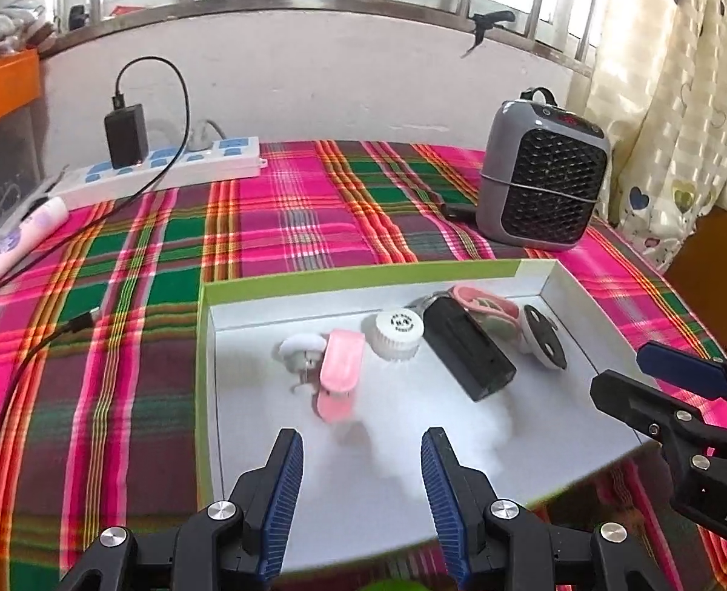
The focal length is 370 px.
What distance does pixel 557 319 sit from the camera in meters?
0.249

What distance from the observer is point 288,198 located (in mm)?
339

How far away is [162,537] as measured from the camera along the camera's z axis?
63 mm

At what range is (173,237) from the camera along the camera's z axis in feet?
0.906

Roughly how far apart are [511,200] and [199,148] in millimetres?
323

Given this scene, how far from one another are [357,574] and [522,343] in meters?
0.164

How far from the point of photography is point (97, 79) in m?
0.367

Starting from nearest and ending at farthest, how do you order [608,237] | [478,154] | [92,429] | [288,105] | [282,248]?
[92,429], [282,248], [608,237], [288,105], [478,154]

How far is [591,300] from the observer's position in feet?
0.715

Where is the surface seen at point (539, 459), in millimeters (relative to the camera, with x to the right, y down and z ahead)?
(92, 82, 163)

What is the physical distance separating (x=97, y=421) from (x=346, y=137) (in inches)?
20.61

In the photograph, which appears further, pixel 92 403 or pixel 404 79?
pixel 404 79

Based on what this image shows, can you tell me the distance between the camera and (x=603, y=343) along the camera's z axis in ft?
0.684

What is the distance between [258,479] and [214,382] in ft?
0.331

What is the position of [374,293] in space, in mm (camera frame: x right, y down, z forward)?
(6, -1, 219)

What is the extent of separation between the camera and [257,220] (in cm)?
30.1

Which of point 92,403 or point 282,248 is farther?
point 282,248

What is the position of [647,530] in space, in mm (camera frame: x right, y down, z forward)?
(160, 122, 130)

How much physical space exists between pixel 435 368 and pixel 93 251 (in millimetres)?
289

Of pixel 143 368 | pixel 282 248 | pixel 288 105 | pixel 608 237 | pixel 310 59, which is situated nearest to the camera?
pixel 143 368

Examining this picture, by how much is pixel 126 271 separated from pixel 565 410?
31.4 cm

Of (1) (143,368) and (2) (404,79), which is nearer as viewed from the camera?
(1) (143,368)

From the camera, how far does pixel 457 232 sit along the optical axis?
31.5cm
